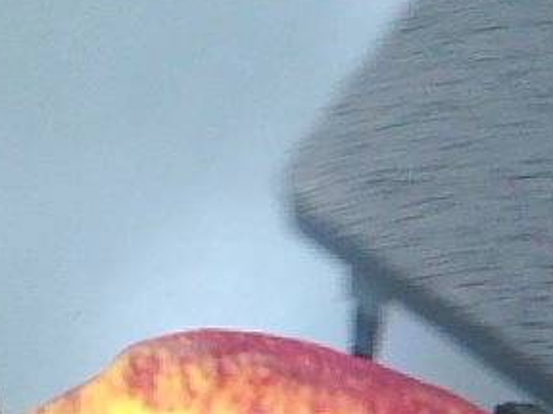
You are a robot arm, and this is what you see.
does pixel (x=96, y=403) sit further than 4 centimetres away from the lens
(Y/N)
Y.
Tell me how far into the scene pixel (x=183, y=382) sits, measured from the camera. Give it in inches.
3.5 inches.
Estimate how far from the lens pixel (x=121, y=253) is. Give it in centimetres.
122.9 centimetres.
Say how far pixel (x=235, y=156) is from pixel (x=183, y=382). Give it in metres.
1.176 metres.
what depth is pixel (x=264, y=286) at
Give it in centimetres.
119.9 centimetres.
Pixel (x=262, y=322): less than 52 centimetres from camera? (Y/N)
N.
